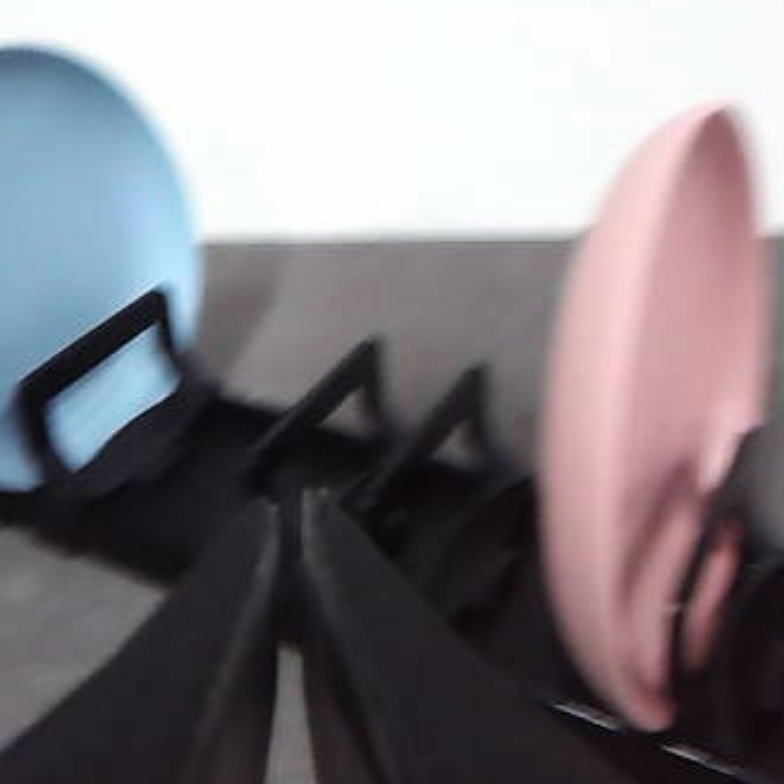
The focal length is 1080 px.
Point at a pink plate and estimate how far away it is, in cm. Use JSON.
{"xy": [660, 335], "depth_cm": 39.3}
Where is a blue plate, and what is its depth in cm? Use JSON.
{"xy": [22, 211], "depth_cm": 51.3}
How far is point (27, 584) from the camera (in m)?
0.465
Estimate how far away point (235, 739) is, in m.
0.085
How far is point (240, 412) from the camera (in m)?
0.544
